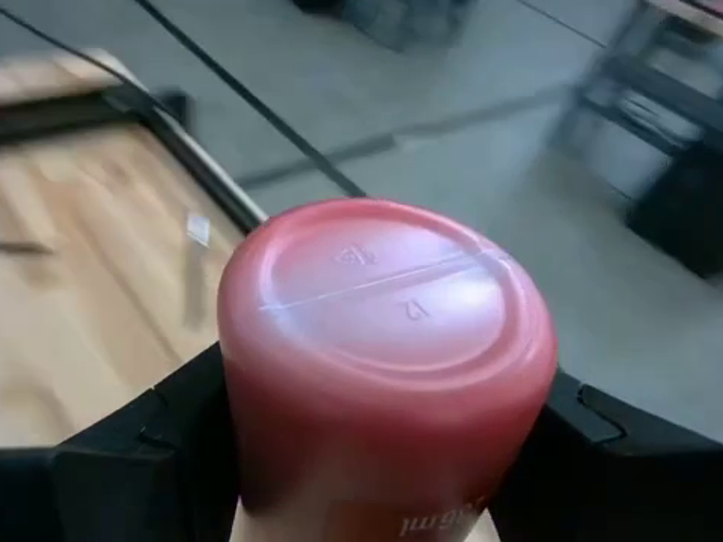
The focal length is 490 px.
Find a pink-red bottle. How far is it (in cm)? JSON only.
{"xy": [386, 324], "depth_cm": 6.5}
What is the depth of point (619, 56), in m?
2.367
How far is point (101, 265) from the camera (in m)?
0.465
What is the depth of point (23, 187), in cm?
50.9
